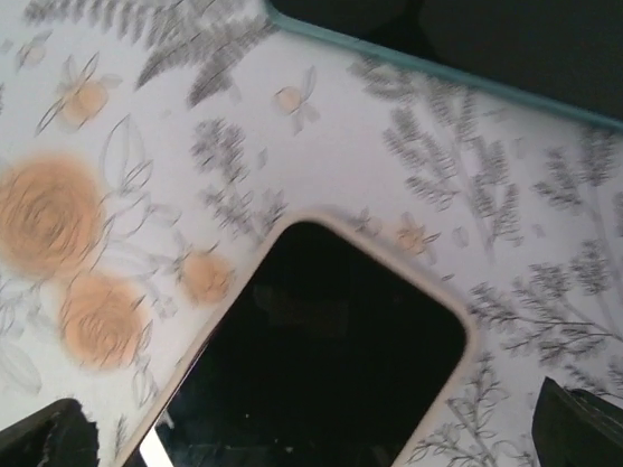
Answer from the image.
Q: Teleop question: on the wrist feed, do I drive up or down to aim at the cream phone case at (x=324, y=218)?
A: Up from the camera's view.
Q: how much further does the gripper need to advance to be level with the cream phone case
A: Something like 3.2 inches.
